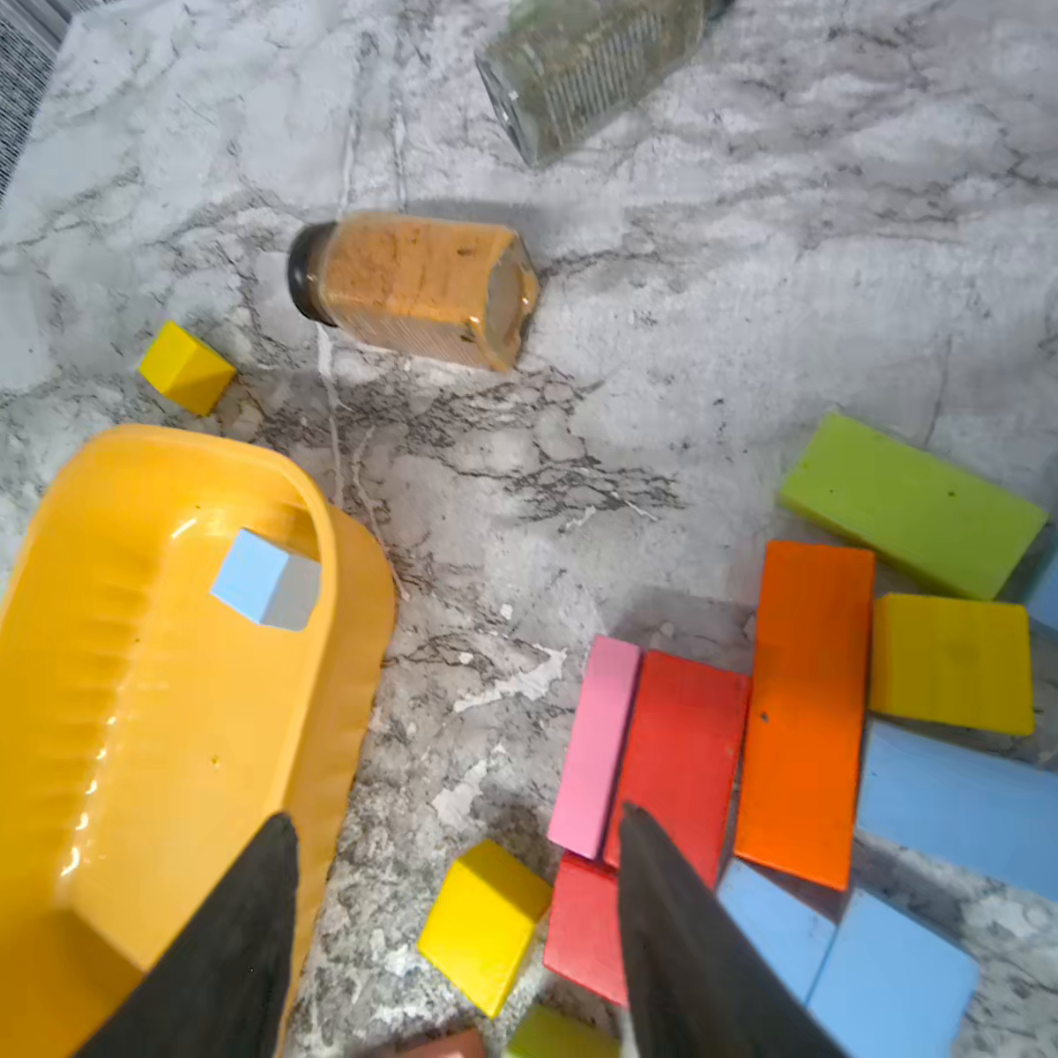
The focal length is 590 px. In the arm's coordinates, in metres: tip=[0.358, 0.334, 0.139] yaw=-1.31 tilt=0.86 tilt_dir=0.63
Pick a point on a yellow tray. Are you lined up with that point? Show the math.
Yellow tray: pixel (146, 733)
Going straight down, the gripper lands at: (587, 790)
Gap right in the picture ≈ -0.222 m
Gap up in the picture ≈ 0.012 m
Picture right, in the arm's axes = (cos(yaw), sin(yaw)) = (cos(-1.31), sin(-1.31)) = (0.258, -0.966)
Picture up, in the arm's axes = (-sin(yaw), cos(yaw)) = (0.966, 0.258)
Move = gap right * picture right + gap up * picture up = -0.222 * (0.258, -0.966) + 0.012 * (0.966, 0.258) = (-0.046, 0.218) m
New position = tip + move = (0.358, 0.334) + (-0.046, 0.218) = (0.312, 0.552) m
Distance to move = sqrt((-0.046)^2 + 0.218^2) = 0.223 m
Lined up (within 0.02 m)? 0.223 >= 0.02, so no
